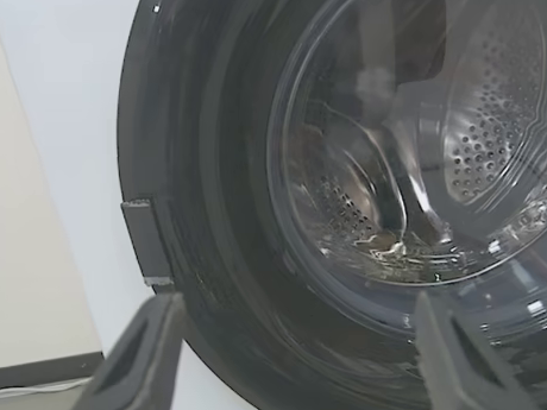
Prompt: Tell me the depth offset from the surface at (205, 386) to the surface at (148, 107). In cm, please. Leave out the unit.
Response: -9.5

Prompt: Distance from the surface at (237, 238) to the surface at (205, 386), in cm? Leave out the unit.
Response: 13.9

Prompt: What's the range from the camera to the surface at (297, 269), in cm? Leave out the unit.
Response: 45.0

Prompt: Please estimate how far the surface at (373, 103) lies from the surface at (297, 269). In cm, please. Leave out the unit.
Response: 13.9

